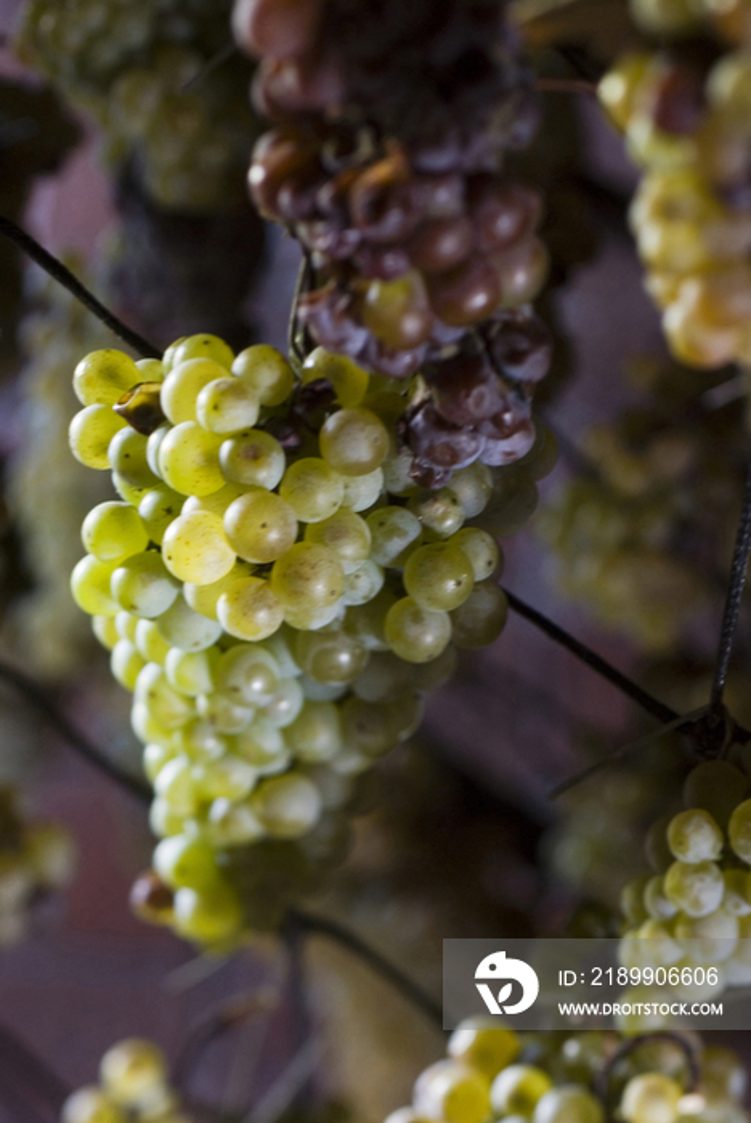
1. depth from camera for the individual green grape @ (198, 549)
325 millimetres
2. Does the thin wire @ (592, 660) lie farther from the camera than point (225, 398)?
yes
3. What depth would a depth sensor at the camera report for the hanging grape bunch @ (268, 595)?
334 millimetres
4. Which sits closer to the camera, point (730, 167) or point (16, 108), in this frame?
point (730, 167)
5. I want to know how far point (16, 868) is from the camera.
478 millimetres
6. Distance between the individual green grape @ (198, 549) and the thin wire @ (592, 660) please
118 millimetres
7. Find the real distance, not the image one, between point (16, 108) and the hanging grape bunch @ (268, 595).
234 millimetres
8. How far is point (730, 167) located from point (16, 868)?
338 millimetres
